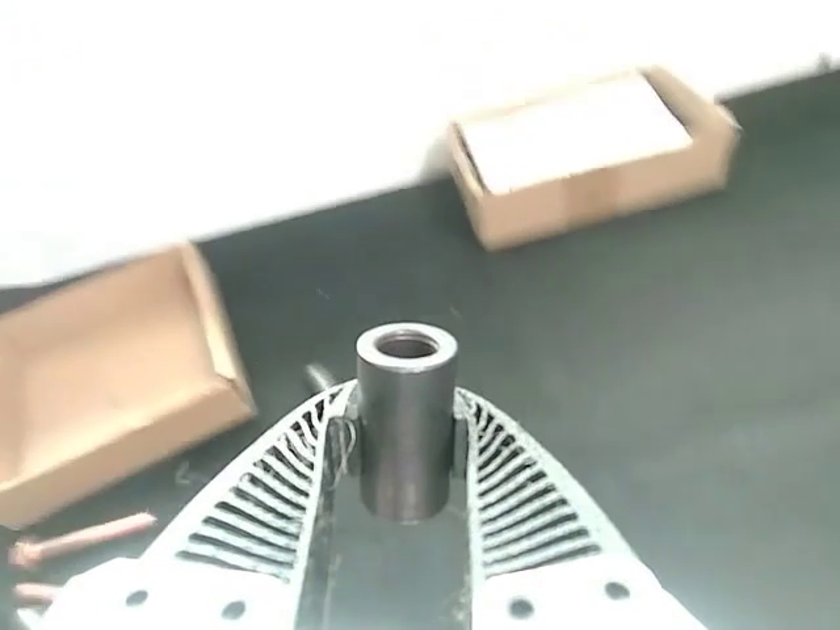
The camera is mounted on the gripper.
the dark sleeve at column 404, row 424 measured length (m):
0.042
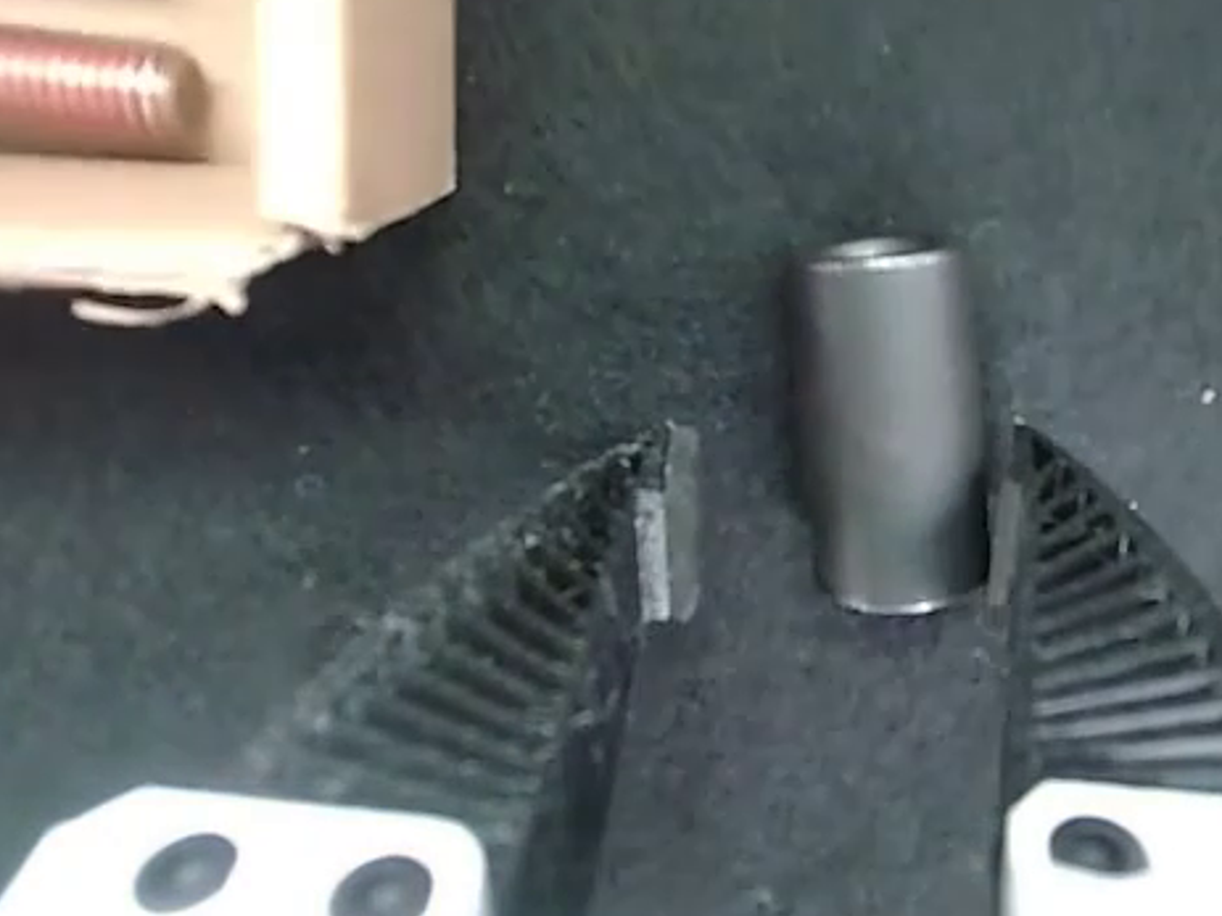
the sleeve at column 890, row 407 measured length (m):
0.042
